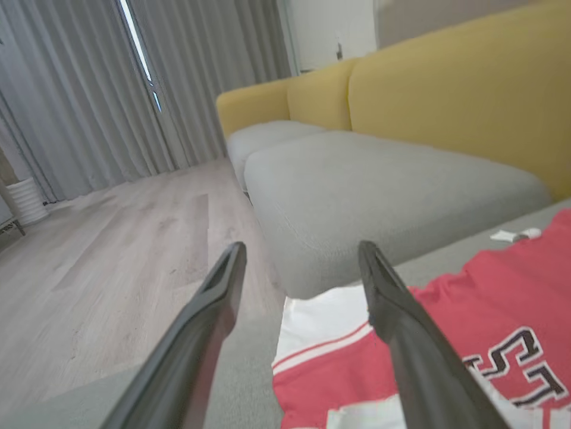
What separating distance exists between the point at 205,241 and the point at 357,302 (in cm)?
122.4

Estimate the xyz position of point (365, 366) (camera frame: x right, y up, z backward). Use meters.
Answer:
(0.065, -0.125, -0.229)

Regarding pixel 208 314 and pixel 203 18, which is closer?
pixel 208 314

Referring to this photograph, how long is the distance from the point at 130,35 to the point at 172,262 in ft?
8.887

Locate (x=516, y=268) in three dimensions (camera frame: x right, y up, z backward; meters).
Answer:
(0.236, -0.055, -0.278)

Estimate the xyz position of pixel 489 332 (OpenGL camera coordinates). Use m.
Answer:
(0.169, -0.097, -0.225)

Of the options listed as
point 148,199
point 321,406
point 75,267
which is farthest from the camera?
point 148,199

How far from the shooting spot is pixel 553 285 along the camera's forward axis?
0.252 metres

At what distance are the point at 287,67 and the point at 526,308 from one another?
11.670 feet

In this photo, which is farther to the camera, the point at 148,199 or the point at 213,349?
the point at 148,199

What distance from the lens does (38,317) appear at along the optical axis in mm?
1132

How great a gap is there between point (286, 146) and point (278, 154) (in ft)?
0.446

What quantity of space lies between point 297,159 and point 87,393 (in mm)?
844

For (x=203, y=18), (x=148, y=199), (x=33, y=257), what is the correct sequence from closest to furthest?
(x=33, y=257) < (x=148, y=199) < (x=203, y=18)

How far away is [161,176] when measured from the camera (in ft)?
10.398

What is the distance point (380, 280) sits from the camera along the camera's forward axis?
84mm

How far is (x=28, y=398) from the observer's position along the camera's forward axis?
765 mm

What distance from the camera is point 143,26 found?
114.52 inches

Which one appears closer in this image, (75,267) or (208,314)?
(208,314)

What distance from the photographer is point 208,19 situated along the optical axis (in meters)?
3.016

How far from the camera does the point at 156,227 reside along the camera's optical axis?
1781 millimetres

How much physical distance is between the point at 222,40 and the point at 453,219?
10.829ft

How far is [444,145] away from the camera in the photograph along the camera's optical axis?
89.0 cm
